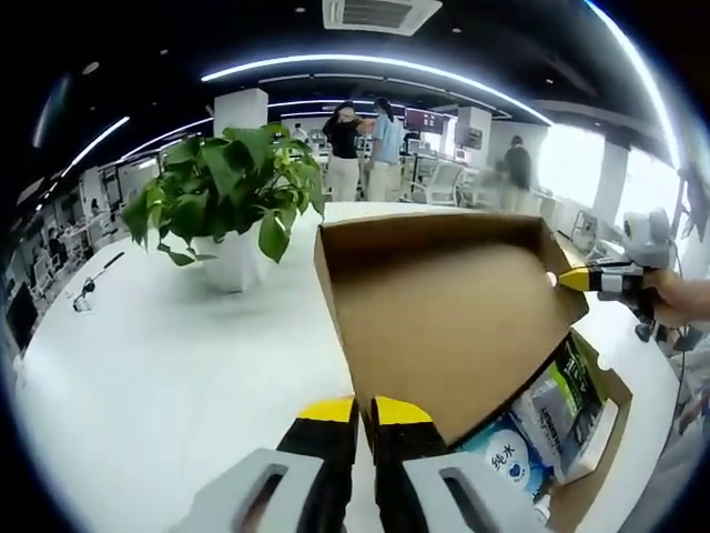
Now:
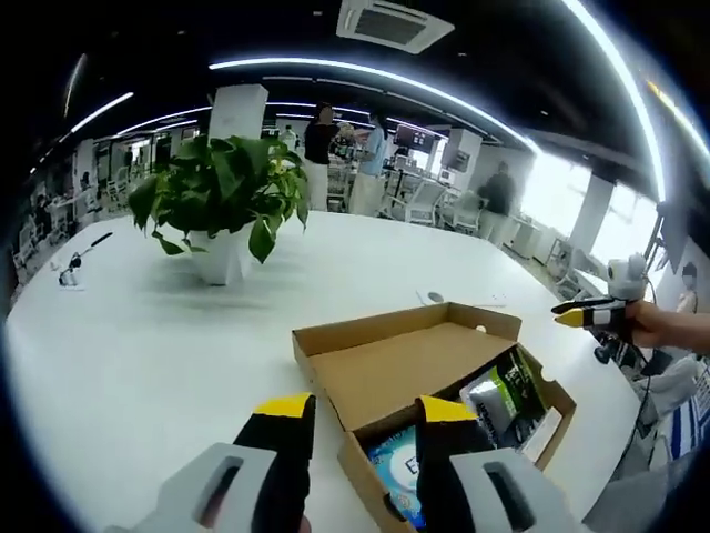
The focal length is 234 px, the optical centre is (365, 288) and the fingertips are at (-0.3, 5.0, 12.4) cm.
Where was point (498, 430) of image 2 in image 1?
[561, 434]
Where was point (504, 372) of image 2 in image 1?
[563, 366]
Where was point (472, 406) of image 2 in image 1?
[534, 412]
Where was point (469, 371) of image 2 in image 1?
[531, 372]
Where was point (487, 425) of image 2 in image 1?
[551, 432]
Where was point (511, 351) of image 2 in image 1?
[567, 339]
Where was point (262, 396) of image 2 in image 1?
[301, 402]
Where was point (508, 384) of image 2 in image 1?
[568, 379]
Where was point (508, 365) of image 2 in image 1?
[566, 357]
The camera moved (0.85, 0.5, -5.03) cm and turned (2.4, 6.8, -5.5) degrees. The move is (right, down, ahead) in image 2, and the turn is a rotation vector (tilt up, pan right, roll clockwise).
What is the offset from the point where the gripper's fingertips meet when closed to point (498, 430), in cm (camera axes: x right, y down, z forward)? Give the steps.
In image 1: (561, 434)
Lens distortion: too large to triangulate
Estimated depth ≈ 19.8 cm
Right of the camera ≈ 15.1 cm
Down from the camera ≈ 16.2 cm
From the fingertips = (right, down, depth) − fingertips = (15.1, 16.2, 19.8) − (-0.3, 5.0, 12.4) = (15.4, 11.2, 7.4) cm
Between the fingers? no
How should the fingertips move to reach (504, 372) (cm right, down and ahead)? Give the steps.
In image 1: (563, 366)
Lens distortion: too large to triangulate
Estimated depth ≈ 25.3 cm
Right of the camera ≈ 18.1 cm
Down from the camera ≈ 11.0 cm
From the fingertips = (right, down, depth) − fingertips = (18.1, 11.0, 25.3) − (-0.3, 5.0, 12.4) = (18.4, 6.0, 12.9) cm
Between the fingers? no
